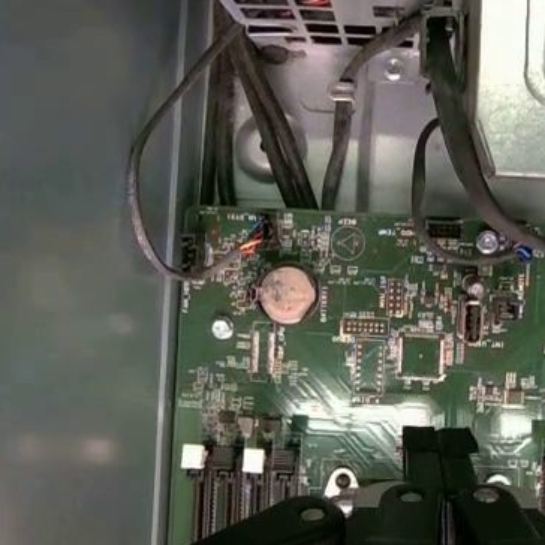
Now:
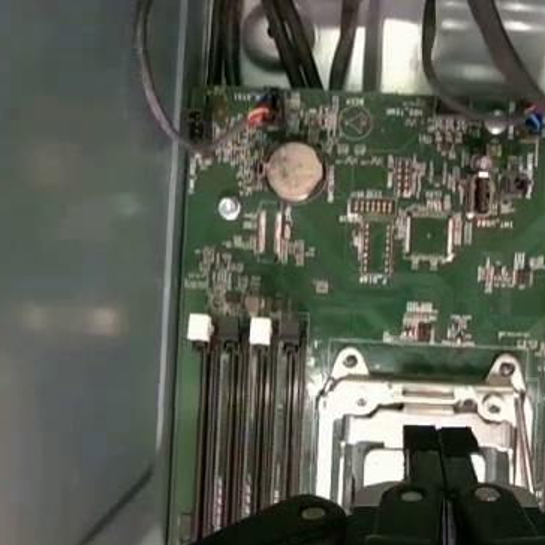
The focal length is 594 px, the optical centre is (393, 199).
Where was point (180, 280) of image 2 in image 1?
[174, 400]
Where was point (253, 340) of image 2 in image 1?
[247, 469]
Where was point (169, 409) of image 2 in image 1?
[163, 529]
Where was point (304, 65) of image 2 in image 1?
[297, 179]
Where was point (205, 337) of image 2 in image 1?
[199, 465]
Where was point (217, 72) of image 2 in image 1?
[211, 185]
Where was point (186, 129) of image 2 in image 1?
[179, 254]
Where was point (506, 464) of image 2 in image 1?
out of view
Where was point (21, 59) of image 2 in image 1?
[12, 264]
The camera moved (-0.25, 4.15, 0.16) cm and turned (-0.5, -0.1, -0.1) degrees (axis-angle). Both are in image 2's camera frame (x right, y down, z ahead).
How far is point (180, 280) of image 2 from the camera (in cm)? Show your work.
In image 1: (174, 400)
Lens distortion: small
Without the rotation = (174, 400) rotated by (0.5, 0.1, 0.1) degrees = (175, 394)
Shift in y = 394 − 280 = 114 px
Pixels from centre = 394 − 199 = 195 px
Depth = (focal length × move down − pixels from centre × move ahead) / shift = (594 × 4.15 − 195 × 0.16) / 114 = (2465.1 − 31.2) / 114 = 2433.9 / 114 = 21.4 cm
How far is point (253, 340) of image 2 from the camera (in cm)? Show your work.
In image 1: (247, 469)
Lens distortion: small
Without the rotation = (247, 469) rotated by (0.5, 0.1, 0.1) degrees = (248, 462)
Shift in y = 462 − 340 = 122 px
Pixels from centre = 462 − 199 = 263 px
Depth = (focal length × move down − pixels from centre × move ahead) / shift = (594 × 4.15 − 263 × 0.16) / 122 = (2465.1 − 42.08) / 122 = 2423.02 / 122 = 19.9 cm
